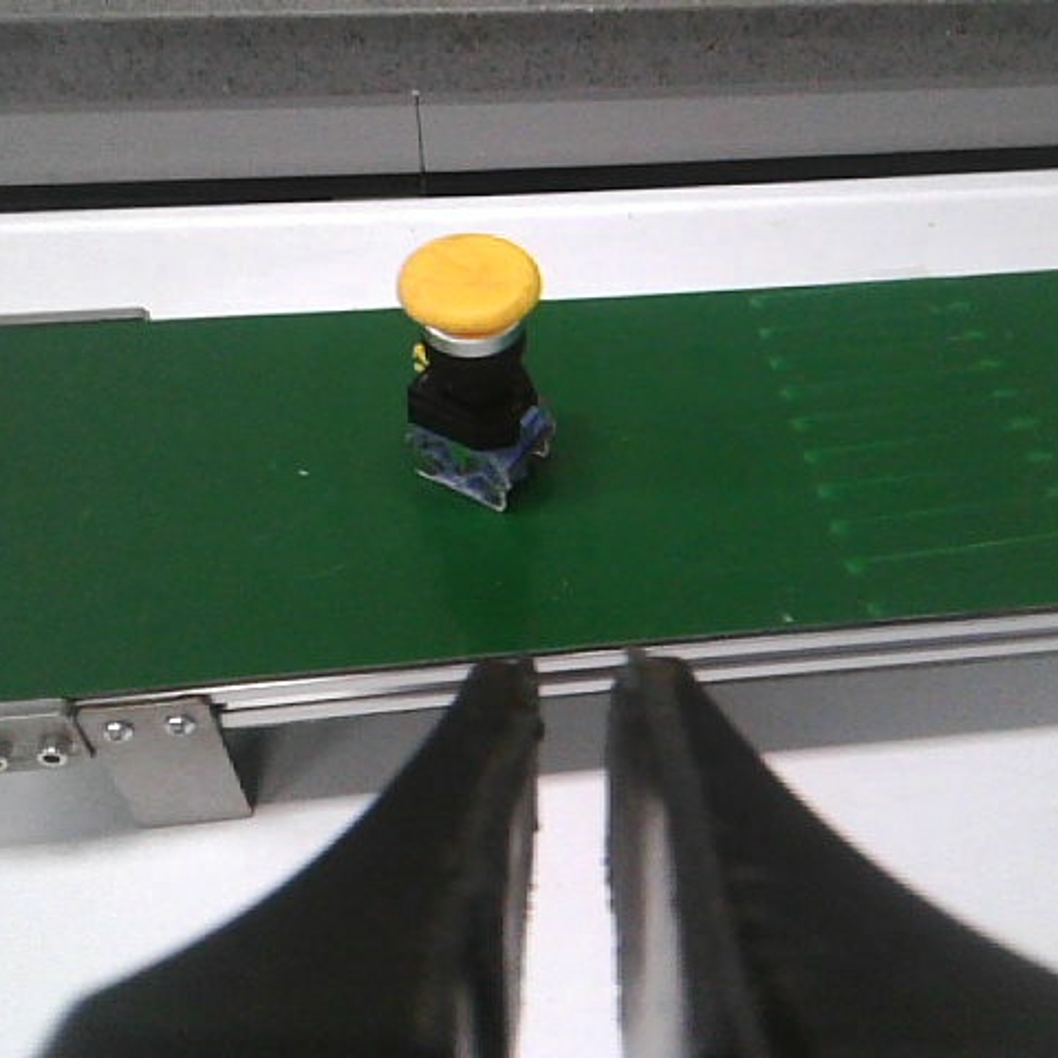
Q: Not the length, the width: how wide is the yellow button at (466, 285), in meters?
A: Roughly 0.036 m.
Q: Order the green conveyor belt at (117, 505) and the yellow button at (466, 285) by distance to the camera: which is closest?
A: The yellow button.
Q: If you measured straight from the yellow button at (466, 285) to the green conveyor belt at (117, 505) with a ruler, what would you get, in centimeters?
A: Roughly 13.3 cm.
